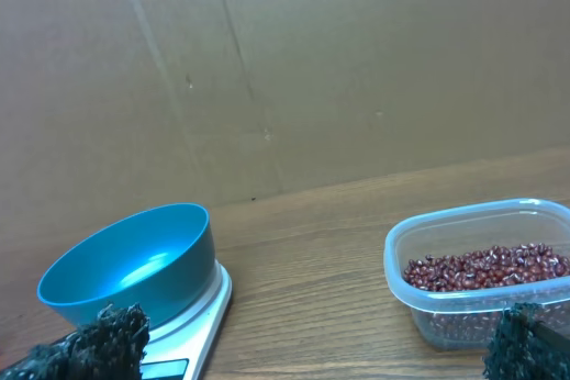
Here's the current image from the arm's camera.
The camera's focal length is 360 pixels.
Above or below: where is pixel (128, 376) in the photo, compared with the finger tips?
below
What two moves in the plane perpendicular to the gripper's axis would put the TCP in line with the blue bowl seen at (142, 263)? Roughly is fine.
left by 222 millimetres and down by 182 millimetres
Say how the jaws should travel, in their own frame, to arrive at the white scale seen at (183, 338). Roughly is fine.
left by 134 millimetres, down by 193 millimetres and forward by 179 millimetres
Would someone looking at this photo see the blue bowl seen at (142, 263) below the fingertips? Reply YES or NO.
NO
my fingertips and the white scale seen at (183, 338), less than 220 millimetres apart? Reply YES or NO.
NO
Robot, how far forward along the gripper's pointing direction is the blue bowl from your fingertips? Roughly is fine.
286 millimetres
